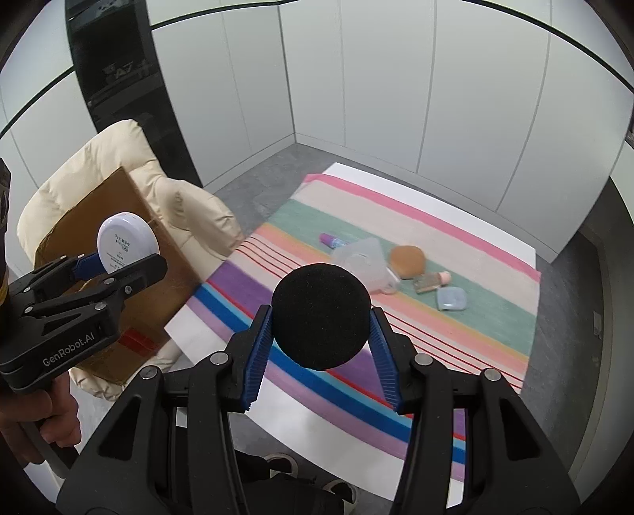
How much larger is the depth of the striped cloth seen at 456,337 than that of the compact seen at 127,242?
17.6 cm
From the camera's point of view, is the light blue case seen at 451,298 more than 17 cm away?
Yes
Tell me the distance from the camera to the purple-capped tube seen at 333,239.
41.7 cm
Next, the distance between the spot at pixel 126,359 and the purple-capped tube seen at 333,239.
44.4 cm
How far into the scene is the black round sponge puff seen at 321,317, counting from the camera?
11.4 cm
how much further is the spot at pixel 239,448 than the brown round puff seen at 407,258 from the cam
15.4 cm
